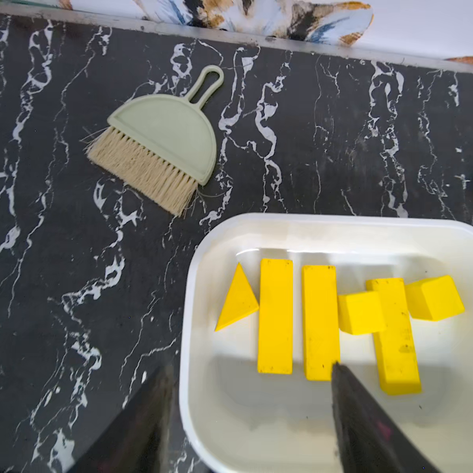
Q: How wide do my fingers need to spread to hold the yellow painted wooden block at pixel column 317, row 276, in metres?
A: 0.031 metres.
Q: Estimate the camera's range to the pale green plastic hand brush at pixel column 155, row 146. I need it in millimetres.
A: 270 millimetres.
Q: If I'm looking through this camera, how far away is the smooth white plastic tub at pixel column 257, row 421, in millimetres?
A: 218 millimetres.
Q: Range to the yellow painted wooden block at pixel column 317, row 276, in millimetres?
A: 238 millimetres.
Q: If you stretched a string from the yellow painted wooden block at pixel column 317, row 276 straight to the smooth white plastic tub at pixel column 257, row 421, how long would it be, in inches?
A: 4.8 inches.
